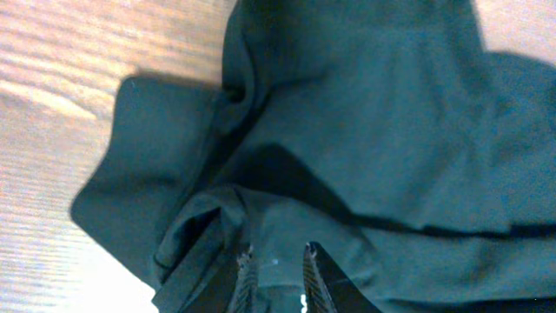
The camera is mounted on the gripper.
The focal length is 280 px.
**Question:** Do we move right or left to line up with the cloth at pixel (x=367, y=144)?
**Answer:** Right.

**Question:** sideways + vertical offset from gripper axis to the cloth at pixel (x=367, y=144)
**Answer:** Right by 7.6 cm; down by 2.5 cm.

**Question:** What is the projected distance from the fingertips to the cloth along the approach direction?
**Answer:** 15.1 cm.

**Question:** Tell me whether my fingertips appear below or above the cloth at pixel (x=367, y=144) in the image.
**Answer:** Below.

